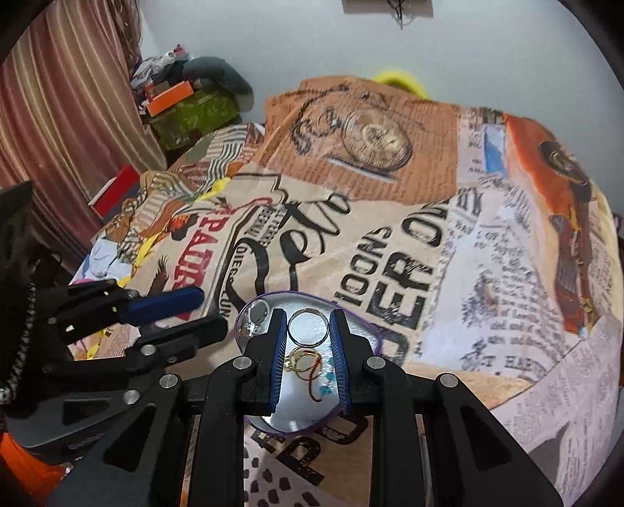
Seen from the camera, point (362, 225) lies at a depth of 264 millimeters.
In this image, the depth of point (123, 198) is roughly 852 millimeters.
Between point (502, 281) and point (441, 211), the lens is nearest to point (502, 281).
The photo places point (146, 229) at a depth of 616 millimeters.
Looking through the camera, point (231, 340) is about 195 millimeters away.
